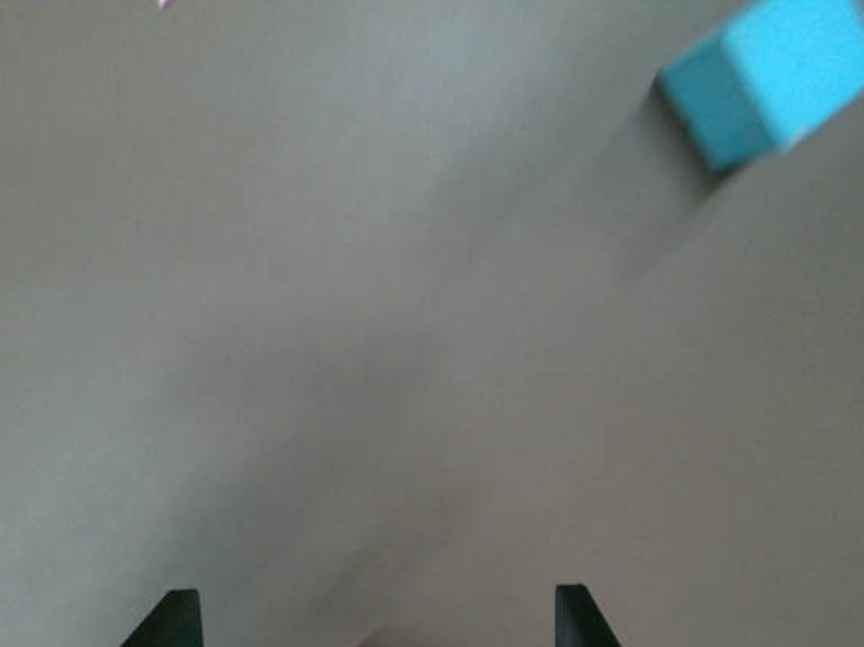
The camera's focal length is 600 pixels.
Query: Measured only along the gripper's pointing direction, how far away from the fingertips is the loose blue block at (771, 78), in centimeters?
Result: About 12.5 centimeters along the axis.
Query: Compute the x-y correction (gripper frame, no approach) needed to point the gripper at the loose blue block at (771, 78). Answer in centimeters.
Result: Go 17.0 centimeters to the right and 18.0 centimeters up.
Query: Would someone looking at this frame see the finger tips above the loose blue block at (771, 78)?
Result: No.
